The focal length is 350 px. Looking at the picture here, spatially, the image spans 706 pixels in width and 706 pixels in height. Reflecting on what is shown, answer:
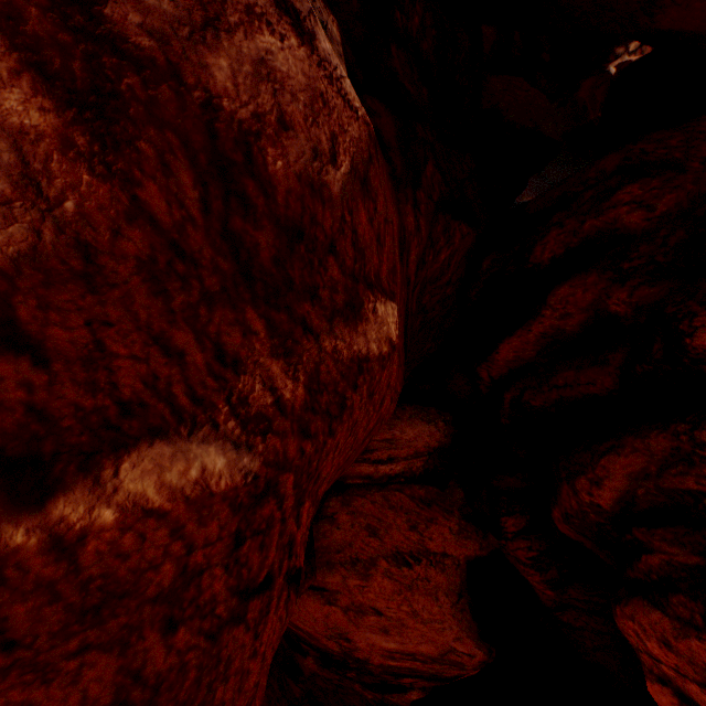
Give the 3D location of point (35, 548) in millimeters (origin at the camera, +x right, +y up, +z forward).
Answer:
(-1178, -727, 1312)

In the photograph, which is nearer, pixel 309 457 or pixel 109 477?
pixel 109 477

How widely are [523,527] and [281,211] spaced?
8051mm

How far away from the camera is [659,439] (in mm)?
4203

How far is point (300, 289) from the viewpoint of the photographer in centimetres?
252

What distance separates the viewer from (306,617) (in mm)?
7684

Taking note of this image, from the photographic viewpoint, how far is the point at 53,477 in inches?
54.1

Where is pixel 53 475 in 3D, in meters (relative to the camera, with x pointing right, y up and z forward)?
(-1.17, -0.48, 1.38)

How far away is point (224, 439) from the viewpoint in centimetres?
200

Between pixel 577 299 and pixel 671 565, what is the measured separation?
3504 mm

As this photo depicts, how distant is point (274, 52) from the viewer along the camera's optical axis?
7.33 ft

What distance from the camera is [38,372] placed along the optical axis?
1340 mm

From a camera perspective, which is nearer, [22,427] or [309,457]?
[22,427]

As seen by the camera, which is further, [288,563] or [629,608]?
[629,608]

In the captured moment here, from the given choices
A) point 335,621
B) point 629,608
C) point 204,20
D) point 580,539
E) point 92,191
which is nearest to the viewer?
point 92,191

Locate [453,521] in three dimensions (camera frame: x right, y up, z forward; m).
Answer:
(2.33, -3.88, 8.15)

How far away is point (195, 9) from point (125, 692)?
11.4 feet

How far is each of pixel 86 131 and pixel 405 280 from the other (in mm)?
3713

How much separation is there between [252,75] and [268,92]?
12 cm

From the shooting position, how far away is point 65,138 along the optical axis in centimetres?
140

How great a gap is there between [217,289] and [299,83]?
5.18 ft

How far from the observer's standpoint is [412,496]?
828cm

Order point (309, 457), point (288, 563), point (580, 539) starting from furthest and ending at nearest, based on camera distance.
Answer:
point (580, 539) → point (288, 563) → point (309, 457)
